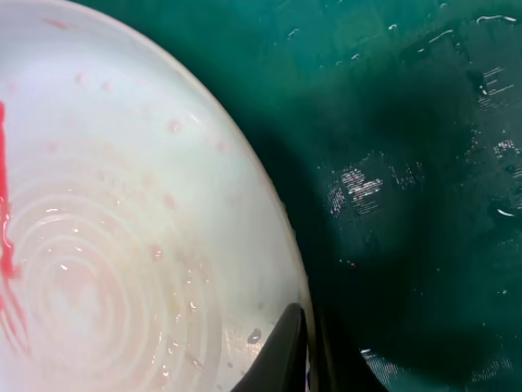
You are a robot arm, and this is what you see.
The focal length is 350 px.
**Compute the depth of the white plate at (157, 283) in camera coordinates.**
About 11.8 cm.

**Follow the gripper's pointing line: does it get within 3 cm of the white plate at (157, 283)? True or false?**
False.

